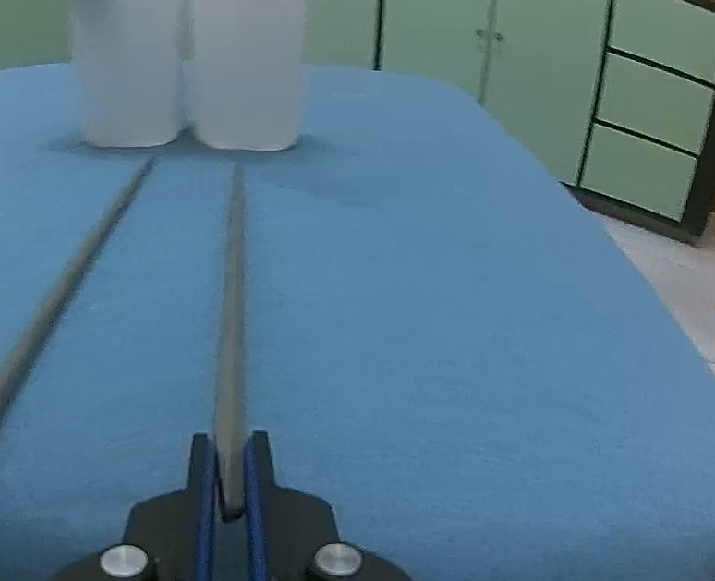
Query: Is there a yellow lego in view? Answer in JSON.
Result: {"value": false}
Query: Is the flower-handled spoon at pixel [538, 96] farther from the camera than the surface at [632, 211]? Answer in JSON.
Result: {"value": null}
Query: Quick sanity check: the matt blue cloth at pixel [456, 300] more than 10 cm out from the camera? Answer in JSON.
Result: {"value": true}
